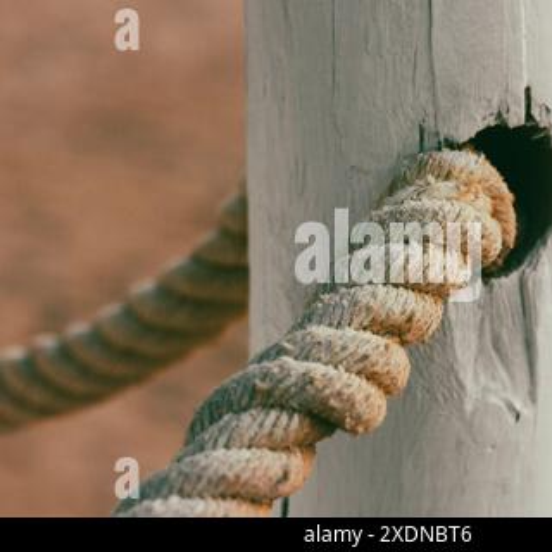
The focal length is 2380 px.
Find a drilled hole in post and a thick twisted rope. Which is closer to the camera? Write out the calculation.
Drilled hole in post: pixel (525, 181), depth ≈ 76.9 cm
Thick twisted rope: pixel (330, 356), depth ≈ 67.7 cm
Compare the depths: 67.7 < 76.9
Answer: thick twisted rope
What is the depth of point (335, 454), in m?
0.767
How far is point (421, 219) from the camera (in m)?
0.711
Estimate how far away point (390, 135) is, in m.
0.731
